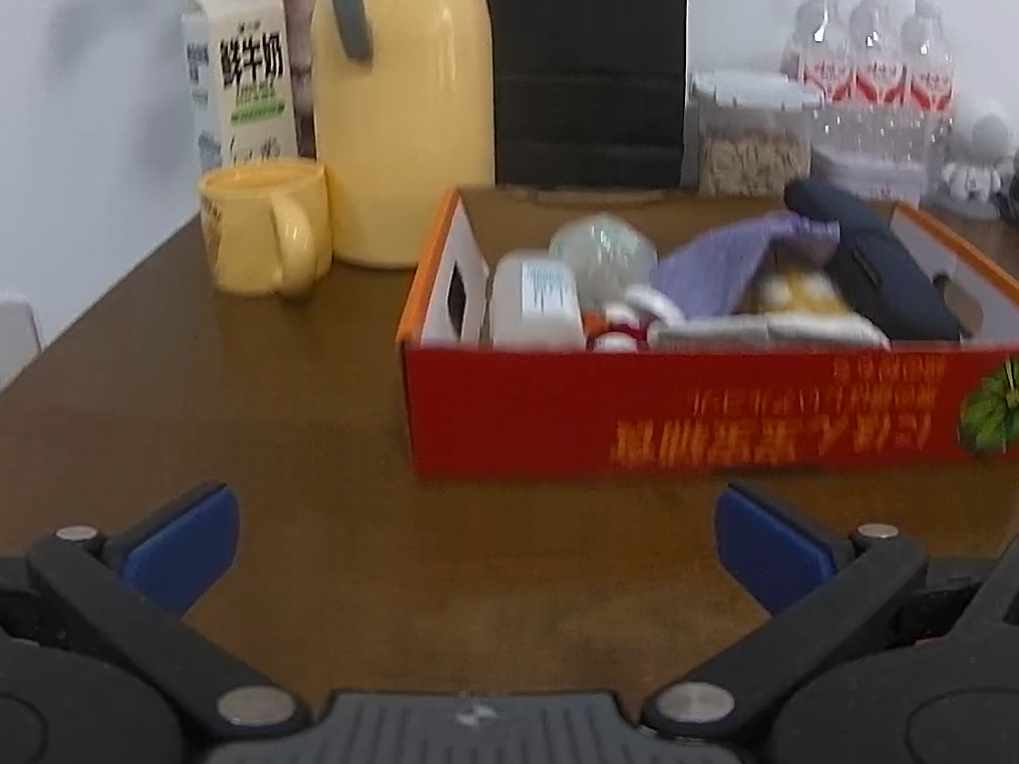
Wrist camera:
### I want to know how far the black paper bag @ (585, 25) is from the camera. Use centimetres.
62.1 cm

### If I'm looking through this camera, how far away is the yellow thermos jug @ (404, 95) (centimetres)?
51.4 cm

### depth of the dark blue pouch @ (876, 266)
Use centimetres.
35.1 cm

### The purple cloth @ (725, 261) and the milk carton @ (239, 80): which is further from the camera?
the milk carton

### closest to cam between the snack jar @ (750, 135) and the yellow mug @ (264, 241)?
the yellow mug

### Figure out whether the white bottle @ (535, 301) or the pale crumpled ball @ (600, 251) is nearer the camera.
the white bottle

